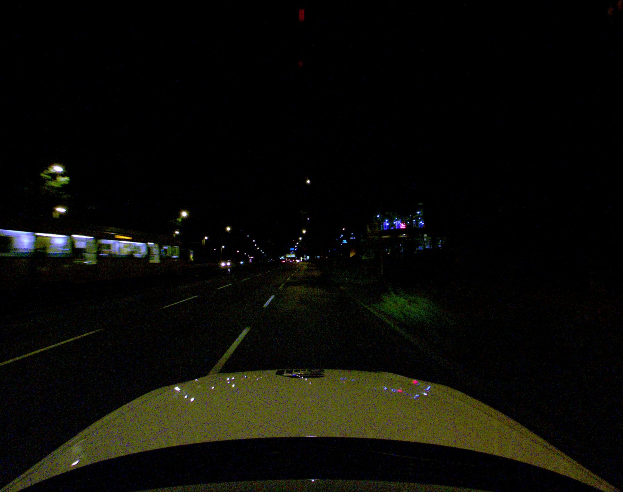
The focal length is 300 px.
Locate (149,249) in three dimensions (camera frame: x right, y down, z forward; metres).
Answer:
(-12.27, 0.26, 22.06)

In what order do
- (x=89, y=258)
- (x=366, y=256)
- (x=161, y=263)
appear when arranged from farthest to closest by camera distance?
(x=366, y=256) > (x=161, y=263) > (x=89, y=258)

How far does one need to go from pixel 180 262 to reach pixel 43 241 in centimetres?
1438

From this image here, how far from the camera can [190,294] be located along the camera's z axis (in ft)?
42.7

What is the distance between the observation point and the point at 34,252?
40.0 ft

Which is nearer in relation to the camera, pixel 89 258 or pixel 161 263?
pixel 89 258

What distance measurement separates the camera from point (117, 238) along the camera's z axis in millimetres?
18518

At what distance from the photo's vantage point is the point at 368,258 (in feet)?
178

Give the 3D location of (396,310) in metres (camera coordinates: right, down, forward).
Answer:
(2.04, 1.53, 7.26)

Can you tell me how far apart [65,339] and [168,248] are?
2406 centimetres

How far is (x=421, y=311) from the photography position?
6.19m

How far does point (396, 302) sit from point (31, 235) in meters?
18.2

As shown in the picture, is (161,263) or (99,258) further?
(161,263)

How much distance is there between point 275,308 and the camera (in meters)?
9.17

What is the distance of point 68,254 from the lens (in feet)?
48.5

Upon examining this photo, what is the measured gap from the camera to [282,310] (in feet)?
28.8

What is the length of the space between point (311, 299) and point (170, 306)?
4.94 m

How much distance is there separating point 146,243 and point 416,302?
69.5 feet

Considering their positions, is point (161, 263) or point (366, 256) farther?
point (366, 256)

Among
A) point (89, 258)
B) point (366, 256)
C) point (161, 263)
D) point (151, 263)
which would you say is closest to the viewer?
point (89, 258)

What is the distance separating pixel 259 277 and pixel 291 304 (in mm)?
14684

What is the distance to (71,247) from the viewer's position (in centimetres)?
1479

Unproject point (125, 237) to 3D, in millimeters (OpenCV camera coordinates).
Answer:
(-12530, -558, 19584)
